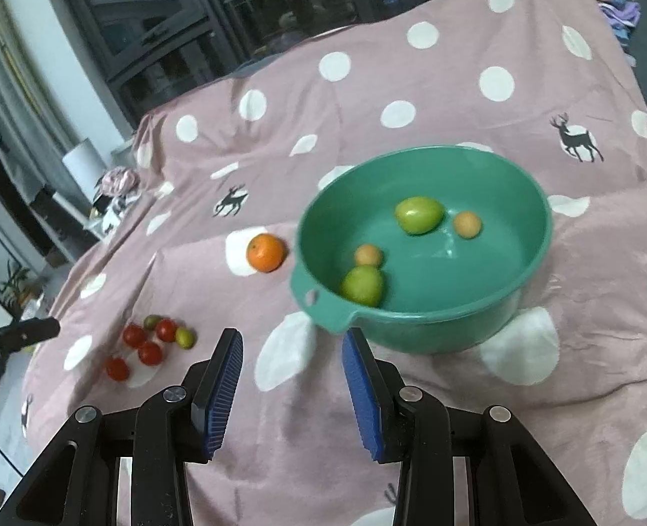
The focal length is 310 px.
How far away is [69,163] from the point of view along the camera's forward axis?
0.933 meters

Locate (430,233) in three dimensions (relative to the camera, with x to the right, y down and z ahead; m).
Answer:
(0.113, -0.030, 0.310)

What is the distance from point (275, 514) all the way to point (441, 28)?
742 millimetres

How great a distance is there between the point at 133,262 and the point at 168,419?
537mm

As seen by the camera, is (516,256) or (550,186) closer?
(516,256)

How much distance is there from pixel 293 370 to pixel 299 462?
2.68 inches

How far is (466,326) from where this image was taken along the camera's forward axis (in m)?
0.173

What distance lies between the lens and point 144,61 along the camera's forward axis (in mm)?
1021

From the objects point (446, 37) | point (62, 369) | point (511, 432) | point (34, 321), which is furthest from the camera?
point (446, 37)

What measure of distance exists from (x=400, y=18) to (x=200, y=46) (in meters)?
0.963

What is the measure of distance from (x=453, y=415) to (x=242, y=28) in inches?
56.63

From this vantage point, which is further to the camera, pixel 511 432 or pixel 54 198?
pixel 54 198

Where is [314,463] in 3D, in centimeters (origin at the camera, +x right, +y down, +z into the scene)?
(-0.3, 12.4, 16.2)

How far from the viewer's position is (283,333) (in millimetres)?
252

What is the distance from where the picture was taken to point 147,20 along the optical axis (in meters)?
0.886

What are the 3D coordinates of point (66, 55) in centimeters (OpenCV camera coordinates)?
(-119.2, -99.8, 81.9)

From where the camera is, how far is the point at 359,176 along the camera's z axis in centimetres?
30.6

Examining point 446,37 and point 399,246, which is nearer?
point 399,246

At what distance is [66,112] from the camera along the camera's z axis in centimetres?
100.9

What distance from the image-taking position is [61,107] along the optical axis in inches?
38.76

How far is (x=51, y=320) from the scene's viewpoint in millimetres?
183

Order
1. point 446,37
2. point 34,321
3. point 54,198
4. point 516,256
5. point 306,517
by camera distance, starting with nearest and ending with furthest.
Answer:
point 306,517
point 34,321
point 516,256
point 446,37
point 54,198

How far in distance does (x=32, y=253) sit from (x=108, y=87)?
5.383 feet
